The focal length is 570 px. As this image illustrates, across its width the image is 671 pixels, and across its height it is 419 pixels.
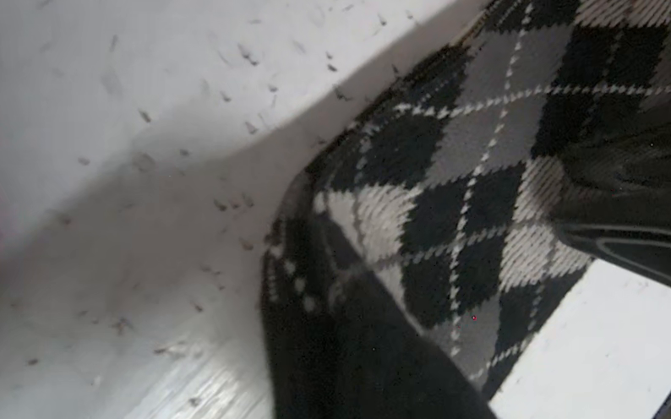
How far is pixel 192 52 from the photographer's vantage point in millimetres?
122

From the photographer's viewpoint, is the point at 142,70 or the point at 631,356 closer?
the point at 142,70

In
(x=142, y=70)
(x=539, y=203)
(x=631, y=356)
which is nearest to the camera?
(x=142, y=70)

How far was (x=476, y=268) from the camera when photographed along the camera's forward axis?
0.465 feet

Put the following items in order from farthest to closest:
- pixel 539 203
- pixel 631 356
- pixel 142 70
pixel 631 356 → pixel 539 203 → pixel 142 70

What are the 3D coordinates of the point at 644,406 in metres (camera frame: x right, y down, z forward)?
(0.111, 0.067, 0.188)

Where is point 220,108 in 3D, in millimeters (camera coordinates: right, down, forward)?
(-22, -20, 126)

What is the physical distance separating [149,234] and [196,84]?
3.0 cm

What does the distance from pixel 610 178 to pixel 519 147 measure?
26mm

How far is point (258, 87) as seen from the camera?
0.127 meters

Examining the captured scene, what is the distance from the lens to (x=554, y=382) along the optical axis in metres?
0.171

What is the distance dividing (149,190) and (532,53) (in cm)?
9.1

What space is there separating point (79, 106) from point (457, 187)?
7.8 centimetres

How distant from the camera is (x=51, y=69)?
0.117m

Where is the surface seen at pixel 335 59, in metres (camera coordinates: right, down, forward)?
(0.001, -0.031, 0.130)

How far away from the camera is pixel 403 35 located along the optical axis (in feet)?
0.436

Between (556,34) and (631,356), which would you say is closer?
(556,34)

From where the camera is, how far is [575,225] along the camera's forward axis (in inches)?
5.15

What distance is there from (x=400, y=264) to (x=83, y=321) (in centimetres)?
6.3

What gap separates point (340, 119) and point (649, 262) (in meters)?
0.083

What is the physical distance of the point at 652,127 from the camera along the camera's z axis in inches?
4.66

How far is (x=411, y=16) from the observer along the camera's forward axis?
0.132 metres
